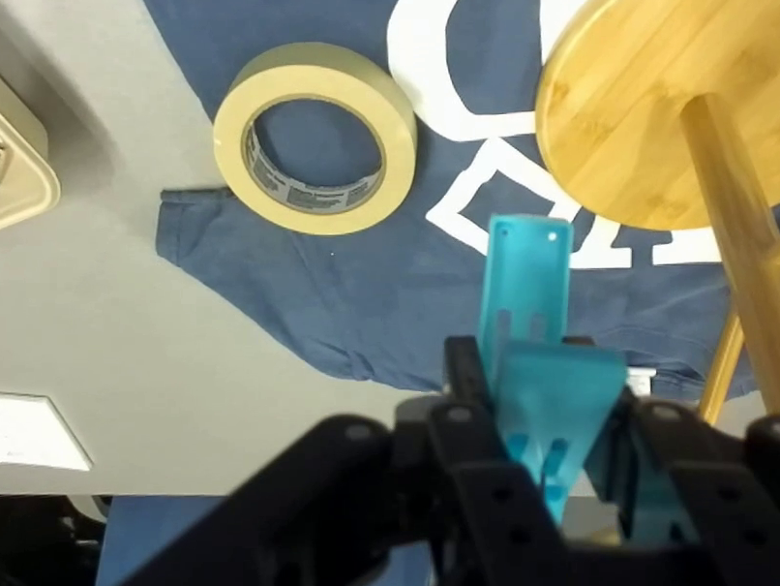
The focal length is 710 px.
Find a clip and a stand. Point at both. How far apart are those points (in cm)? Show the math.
Clip: pixel (526, 281), depth ≈ 16.5 cm
Stand: pixel (710, 87), depth ≈ 34.6 cm
Offset across the image ≈ 15.9 cm
Depth offset = 34.6 - 16.5 = 18.1 cm
Total distance = √(offset across the image² + depth offset²) = √(15.9² + 18.1²) = 24.1 cm
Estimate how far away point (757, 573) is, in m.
0.08
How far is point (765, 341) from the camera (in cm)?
25.0
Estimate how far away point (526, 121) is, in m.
0.39
